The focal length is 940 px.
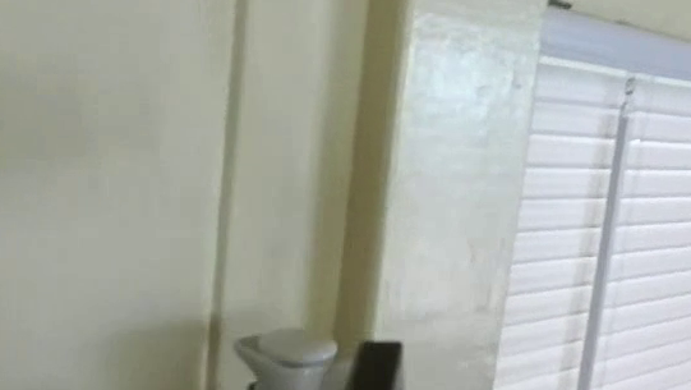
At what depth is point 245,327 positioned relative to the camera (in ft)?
1.195

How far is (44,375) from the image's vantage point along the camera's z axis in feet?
1.045

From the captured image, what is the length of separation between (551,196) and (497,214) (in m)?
0.195

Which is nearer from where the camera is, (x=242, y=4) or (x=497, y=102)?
(x=242, y=4)

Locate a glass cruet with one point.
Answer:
[286, 376]

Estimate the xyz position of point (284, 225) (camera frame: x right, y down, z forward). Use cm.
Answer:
(-2.3, 1.2, 36.8)

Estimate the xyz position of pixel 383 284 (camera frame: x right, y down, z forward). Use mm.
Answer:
(16, 37, 382)

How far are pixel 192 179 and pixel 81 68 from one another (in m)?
0.053

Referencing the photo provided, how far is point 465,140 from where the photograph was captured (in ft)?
1.309

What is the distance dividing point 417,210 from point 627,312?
0.371 meters

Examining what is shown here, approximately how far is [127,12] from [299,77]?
69 millimetres

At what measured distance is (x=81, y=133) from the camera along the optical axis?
31.5cm

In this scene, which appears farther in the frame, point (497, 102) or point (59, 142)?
point (497, 102)

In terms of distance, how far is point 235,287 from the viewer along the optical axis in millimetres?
358

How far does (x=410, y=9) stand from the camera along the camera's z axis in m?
0.369

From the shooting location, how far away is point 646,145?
0.671 metres

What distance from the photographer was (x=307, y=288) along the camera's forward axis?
379 millimetres

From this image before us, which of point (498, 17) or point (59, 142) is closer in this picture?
point (59, 142)
